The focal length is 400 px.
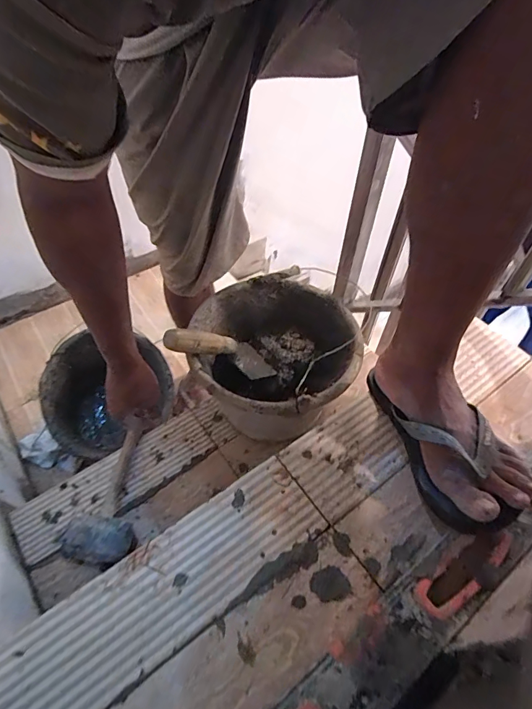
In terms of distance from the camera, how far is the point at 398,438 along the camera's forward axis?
501 millimetres

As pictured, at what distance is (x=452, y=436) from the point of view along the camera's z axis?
1.387 feet

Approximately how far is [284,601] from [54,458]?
75.1 cm

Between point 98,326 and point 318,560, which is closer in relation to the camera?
point 318,560

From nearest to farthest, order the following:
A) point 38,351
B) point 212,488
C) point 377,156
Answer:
1. point 377,156
2. point 212,488
3. point 38,351

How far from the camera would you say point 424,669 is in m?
0.34

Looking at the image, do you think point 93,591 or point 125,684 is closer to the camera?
point 125,684

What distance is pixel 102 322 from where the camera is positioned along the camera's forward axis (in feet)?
1.61

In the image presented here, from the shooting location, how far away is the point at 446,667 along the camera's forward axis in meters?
0.34

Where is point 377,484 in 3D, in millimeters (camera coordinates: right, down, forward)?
(129, 150, 469)

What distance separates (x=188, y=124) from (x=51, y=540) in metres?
0.64

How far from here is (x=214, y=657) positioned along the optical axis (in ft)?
1.20

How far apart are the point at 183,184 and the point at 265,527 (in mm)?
459

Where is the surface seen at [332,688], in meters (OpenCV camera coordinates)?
(0.055, 0.277, 0.336)

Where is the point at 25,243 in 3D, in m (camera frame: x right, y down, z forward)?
(-0.704, -0.324, 1.181)

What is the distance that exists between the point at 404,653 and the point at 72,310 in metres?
1.20

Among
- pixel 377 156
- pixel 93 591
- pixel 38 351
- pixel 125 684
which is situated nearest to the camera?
pixel 125 684

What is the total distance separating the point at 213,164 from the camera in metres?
0.55

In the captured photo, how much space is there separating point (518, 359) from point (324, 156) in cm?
78.6

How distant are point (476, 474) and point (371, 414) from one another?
0.463 ft

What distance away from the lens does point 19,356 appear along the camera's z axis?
1171 mm

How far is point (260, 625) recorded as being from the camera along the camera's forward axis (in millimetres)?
381

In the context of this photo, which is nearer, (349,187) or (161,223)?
(161,223)
